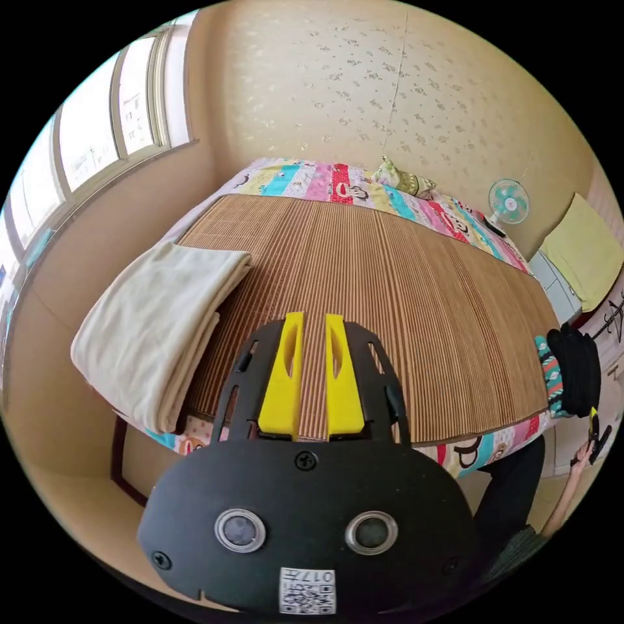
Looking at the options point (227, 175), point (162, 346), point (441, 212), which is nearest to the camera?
point (162, 346)

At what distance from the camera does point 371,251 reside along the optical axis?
1.944ft

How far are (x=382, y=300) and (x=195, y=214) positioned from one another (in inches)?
34.47

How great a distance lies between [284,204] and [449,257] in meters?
0.783

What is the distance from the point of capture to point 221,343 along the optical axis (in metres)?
0.378

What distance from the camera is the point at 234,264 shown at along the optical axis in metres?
0.421

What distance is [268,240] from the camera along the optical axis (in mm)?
582

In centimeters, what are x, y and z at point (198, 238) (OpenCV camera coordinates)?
(-44.3, -30.5, 57.6)

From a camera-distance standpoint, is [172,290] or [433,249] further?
[433,249]

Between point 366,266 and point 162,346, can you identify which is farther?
point 366,266

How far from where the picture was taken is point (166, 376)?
25.2 cm

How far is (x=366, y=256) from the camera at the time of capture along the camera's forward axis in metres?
0.576

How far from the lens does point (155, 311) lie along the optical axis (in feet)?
1.030

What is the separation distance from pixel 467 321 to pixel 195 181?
211.4 centimetres

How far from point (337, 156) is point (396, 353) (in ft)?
5.274

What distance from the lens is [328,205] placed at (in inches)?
29.90

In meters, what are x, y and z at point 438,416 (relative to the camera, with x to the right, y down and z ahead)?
(0.279, 0.221, 0.325)

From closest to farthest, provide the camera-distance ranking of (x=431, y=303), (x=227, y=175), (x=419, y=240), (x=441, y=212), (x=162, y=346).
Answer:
(x=162, y=346), (x=431, y=303), (x=419, y=240), (x=441, y=212), (x=227, y=175)

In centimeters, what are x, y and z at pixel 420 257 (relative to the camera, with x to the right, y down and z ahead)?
(40.8, -23.5, 61.7)

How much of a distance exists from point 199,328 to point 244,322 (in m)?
0.108

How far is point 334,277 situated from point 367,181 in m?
1.059

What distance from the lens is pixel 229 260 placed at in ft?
1.393

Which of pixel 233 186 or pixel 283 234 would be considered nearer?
pixel 283 234
